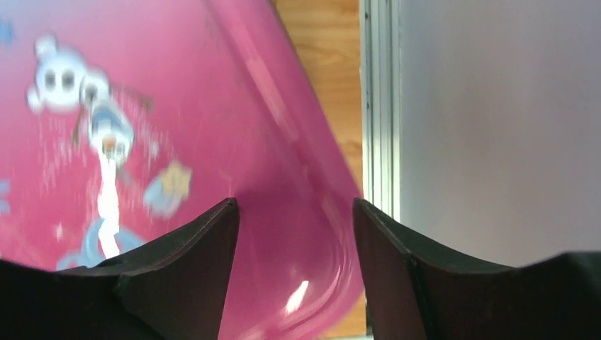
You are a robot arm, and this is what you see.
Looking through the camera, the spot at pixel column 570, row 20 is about nineteen centimetres away.
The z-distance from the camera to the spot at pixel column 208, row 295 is ten centimetres.
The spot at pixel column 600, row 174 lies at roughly seventeen centimetres from the camera.
